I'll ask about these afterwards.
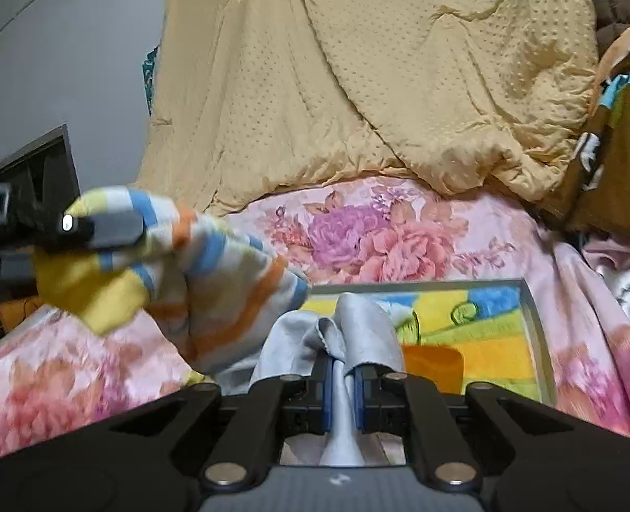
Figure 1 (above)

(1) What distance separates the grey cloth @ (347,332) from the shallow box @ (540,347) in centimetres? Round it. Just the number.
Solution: 29
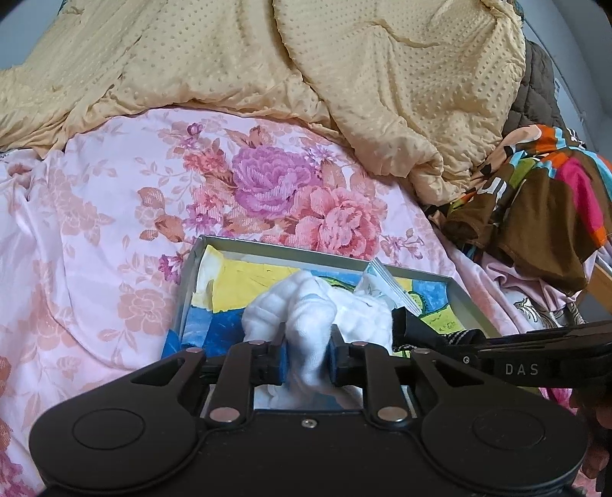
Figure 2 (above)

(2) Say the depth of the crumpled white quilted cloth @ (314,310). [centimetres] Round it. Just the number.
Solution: 12
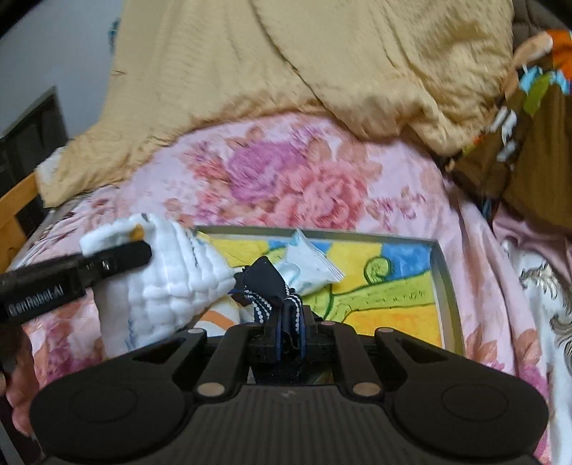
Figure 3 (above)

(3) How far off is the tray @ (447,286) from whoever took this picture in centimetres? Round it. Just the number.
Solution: 26
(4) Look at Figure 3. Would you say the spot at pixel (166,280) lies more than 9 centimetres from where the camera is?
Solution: yes
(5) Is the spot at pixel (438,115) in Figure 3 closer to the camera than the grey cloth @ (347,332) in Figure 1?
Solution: no
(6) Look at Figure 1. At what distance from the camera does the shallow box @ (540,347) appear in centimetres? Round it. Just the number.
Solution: 33
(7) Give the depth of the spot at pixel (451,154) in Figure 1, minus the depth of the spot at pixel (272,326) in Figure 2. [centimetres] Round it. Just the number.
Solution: 43
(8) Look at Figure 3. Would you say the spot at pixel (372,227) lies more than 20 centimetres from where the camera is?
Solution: yes
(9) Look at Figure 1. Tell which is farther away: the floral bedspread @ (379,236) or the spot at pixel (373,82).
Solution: spot at pixel (373,82)
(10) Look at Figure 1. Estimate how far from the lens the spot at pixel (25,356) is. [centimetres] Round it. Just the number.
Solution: 36
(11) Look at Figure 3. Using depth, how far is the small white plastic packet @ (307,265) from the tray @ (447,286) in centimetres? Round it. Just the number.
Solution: 16
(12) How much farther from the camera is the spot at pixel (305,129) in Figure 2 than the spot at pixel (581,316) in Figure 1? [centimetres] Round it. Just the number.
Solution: 11
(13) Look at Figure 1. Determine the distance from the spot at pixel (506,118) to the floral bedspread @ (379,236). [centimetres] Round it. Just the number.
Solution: 36
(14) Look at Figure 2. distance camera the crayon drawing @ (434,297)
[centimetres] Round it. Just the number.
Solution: 38
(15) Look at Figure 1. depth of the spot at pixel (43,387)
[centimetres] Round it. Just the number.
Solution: 35
